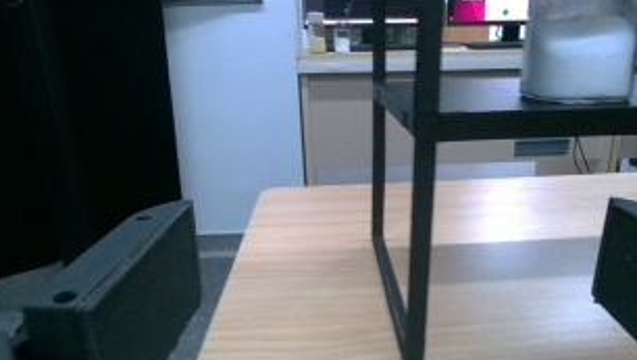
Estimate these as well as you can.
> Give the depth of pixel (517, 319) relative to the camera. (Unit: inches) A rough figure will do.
~12 in.
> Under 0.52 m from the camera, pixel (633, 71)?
Yes.
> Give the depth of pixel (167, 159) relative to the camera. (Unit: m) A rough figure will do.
~1.53 m.
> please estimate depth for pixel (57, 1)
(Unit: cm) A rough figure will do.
~130 cm.
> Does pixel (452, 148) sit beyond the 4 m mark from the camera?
No.
